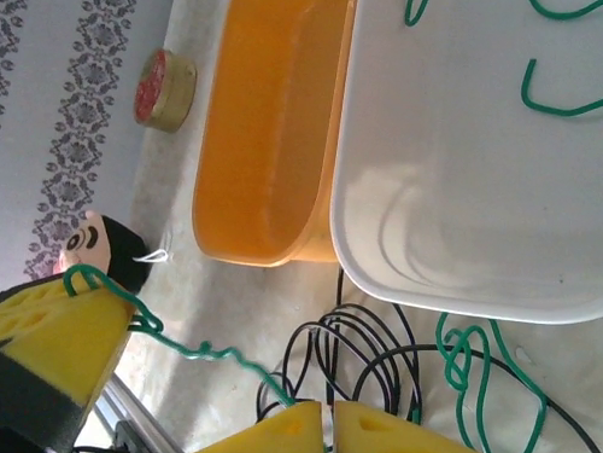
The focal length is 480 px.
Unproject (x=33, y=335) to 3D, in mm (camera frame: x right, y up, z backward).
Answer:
(-93, -38, -166)

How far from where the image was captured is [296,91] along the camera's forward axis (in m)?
0.411

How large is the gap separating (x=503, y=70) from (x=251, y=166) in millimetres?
217

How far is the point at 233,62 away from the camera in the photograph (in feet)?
1.311

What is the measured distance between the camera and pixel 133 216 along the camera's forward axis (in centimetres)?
68.2

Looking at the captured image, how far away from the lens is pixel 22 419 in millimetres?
176

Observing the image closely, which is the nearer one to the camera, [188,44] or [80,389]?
[80,389]

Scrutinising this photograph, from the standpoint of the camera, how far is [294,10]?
41.0cm

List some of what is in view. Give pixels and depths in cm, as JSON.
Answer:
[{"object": "orange tray", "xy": [275, 111], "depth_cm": 42.0}]

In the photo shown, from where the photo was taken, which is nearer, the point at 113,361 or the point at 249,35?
the point at 113,361

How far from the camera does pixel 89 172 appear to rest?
73.3 centimetres

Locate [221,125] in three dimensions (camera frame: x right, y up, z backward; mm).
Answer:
(-65, 82, -394)

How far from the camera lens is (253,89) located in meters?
0.409

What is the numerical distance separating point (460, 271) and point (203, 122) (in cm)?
38.9

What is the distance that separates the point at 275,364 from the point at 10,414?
217 mm

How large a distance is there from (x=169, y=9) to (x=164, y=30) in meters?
0.035

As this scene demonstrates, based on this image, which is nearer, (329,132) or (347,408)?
(347,408)

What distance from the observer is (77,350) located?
172 millimetres
